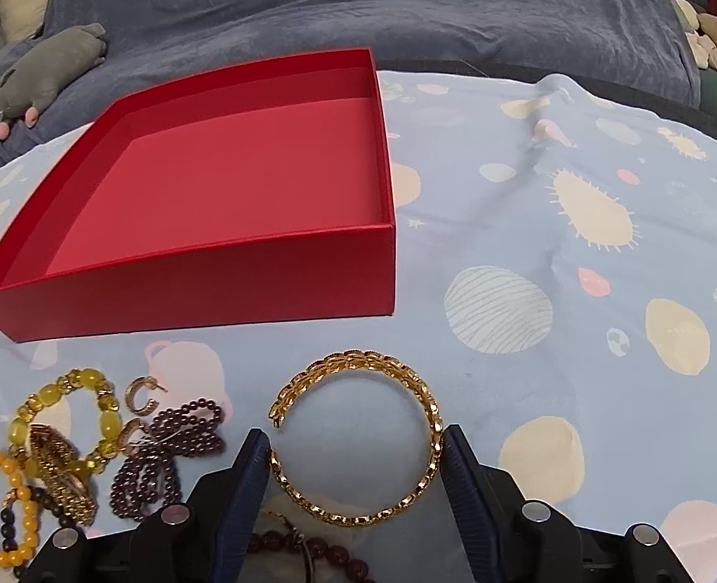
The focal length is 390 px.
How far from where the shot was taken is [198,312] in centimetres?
16.1

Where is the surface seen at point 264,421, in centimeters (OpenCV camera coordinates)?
(-3.6, 4.8, 13.9)

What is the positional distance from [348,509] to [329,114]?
0.282 meters

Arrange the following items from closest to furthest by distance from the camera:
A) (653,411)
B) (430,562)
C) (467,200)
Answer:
1. (430,562)
2. (653,411)
3. (467,200)

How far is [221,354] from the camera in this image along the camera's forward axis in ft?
0.523

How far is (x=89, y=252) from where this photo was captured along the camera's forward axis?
21.9 cm

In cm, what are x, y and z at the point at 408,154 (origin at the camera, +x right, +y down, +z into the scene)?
(3.3, -9.3, 25.1)

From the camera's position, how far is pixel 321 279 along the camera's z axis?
14.6 centimetres

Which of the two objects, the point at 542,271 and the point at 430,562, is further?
the point at 542,271

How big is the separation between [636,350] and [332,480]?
5.64 inches

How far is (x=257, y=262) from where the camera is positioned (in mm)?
138

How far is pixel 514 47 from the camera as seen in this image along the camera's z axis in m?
0.710

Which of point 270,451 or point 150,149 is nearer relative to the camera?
point 270,451

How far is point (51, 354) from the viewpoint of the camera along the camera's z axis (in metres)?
0.169

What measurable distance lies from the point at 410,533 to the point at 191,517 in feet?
0.246

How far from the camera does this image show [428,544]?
10.7cm

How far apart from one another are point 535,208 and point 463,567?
0.179 metres

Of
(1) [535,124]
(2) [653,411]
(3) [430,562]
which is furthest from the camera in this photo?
(1) [535,124]

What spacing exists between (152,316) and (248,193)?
4.16 inches

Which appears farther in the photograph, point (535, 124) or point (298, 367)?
point (535, 124)

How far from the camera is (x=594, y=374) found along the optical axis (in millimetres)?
139

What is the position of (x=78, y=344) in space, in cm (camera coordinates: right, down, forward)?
(-15.1, 2.3, 17.1)

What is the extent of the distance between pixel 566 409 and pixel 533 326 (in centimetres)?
3.9
